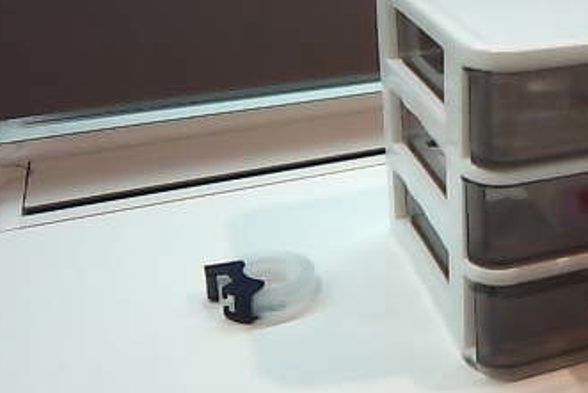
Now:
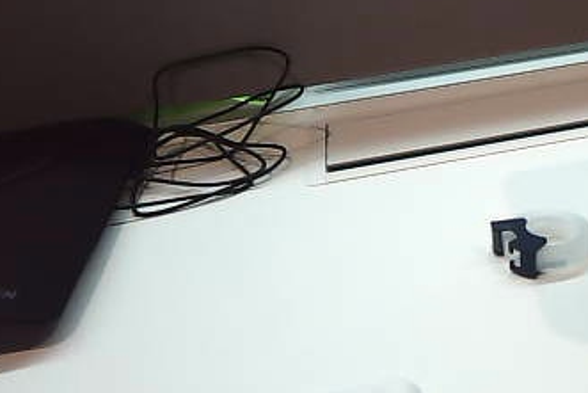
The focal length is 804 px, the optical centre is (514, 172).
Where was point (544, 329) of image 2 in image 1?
[255, 376]
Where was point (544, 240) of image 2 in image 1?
[261, 283]
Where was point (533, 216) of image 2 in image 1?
[251, 258]
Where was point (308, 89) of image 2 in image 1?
[5, 123]
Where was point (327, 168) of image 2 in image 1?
[24, 210]
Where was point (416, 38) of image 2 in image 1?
[137, 69]
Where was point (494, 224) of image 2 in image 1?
[208, 269]
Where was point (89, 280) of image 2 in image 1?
out of view
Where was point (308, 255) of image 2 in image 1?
out of view
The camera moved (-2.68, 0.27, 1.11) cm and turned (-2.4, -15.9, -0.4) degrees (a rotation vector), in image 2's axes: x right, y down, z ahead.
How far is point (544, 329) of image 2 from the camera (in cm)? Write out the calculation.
In image 1: (255, 376)
Lens distortion: small
Corrected for the turn = (255, 376) rotated by (2.4, 15.9, 0.4) degrees = (487, 331)
Parallax in x = 487 − 544 = -57 px
Pixels from centre = 487 − 514 = -27 px
Depth = (focal length × move right − pixels from centre × move ahead) ÷ parallax = (804 × (-2.68) − (-27) × 1.11) ÷ (-57) = (-2154.72 − (-29.97)) ÷ (-57) = -2124.75 ÷ (-57) = 37.3 cm
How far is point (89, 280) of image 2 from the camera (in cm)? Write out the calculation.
In image 1: out of view, so can't triangulate
Depth by eye ≈ 46.2 cm
